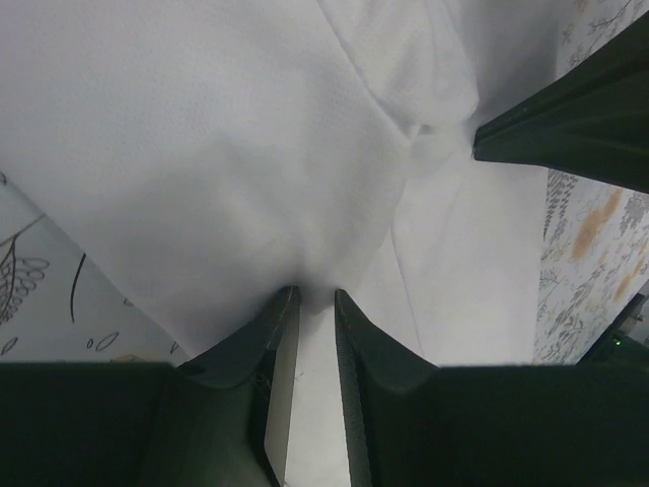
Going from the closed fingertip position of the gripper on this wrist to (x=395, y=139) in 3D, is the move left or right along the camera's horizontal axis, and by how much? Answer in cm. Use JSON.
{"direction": "right", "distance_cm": 3.0}

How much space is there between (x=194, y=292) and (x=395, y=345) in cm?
6.4

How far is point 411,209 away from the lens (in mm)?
174

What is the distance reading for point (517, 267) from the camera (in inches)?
10.47

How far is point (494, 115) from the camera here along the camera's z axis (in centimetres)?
18.5

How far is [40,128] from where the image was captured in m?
0.085

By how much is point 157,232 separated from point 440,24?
0.122 metres

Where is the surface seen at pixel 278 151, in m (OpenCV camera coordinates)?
(-0.012, -0.029, 0.123)

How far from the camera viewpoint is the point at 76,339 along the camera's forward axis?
0.363 feet

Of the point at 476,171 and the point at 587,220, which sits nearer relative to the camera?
the point at 476,171

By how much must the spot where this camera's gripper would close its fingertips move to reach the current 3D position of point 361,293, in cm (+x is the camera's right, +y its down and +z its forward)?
(2.1, 0.2, 2.5)

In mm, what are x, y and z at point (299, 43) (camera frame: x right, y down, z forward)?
(-5, -58, 112)

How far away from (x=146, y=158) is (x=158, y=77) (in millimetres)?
20

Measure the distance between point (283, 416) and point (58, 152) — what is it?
80 mm

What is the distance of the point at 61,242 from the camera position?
3.91 inches

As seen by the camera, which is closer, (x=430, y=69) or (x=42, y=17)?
(x=42, y=17)

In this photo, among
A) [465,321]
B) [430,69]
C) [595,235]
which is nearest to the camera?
[430,69]

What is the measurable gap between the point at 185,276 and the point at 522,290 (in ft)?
0.833

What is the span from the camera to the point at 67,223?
3.80 inches

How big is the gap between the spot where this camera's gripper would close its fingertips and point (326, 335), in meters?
0.031

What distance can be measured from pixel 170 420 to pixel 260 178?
3.76 inches

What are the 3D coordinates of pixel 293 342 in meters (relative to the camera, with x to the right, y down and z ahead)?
(-0.008, 0.031, 0.130)

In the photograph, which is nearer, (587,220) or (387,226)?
(387,226)

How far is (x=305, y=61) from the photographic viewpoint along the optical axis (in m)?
0.116

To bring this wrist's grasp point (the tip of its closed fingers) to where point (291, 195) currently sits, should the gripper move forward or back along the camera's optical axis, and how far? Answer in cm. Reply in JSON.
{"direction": "back", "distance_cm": 1.8}

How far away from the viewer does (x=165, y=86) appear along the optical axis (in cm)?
9.6

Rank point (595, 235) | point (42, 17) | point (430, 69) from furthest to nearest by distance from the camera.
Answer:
point (595, 235), point (430, 69), point (42, 17)
